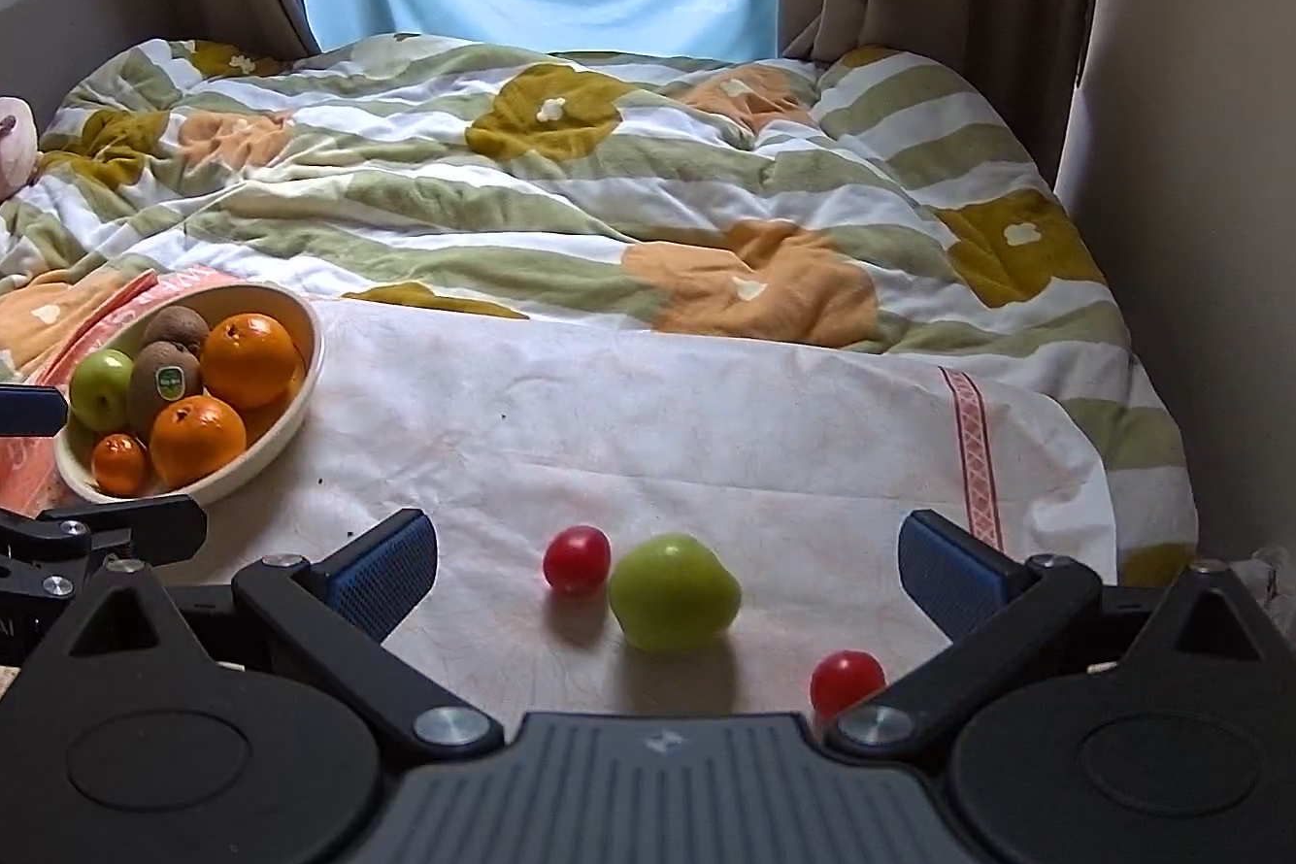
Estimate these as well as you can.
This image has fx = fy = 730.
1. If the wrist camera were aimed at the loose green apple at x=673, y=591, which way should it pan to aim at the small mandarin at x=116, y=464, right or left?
left
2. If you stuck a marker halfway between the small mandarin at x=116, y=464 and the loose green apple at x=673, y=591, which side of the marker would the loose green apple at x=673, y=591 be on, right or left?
right
